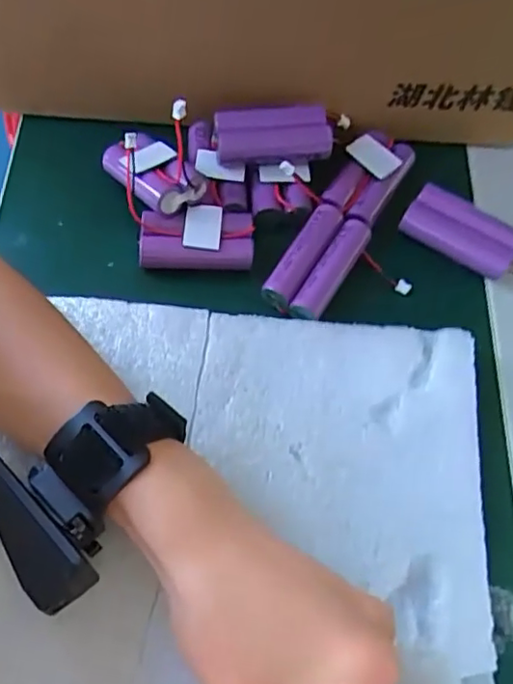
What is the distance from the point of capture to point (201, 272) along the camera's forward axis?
349 millimetres

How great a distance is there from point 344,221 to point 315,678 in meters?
0.25

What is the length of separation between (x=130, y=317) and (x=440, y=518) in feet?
0.62

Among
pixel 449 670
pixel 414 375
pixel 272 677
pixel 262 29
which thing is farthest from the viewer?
pixel 262 29

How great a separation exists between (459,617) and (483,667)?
0.86 inches

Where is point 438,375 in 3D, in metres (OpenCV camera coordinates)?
(0.091, 0.021, 0.330)

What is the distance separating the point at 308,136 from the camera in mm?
361

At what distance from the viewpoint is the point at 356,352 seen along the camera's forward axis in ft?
1.08

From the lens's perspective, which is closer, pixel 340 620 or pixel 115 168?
pixel 340 620

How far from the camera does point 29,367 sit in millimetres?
236

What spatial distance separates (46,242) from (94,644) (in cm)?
23.5

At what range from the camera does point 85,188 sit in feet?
1.22

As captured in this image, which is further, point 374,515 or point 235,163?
point 235,163

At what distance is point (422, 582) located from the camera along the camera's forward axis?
0.28 m

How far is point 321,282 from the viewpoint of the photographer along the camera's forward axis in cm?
34.3

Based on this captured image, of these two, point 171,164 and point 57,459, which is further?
point 171,164

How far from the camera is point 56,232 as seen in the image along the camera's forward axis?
35.4cm

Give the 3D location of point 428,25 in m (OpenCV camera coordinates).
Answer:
(0.112, -0.217, 0.470)

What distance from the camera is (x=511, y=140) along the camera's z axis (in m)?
0.43

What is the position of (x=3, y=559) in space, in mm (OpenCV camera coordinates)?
(-117, 101, 241)

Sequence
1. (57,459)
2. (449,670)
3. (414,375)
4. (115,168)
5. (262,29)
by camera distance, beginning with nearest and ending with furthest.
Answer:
1. (57,459)
2. (449,670)
3. (414,375)
4. (115,168)
5. (262,29)

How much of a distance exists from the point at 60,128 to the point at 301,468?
10.73 inches

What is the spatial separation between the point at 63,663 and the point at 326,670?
0.387ft
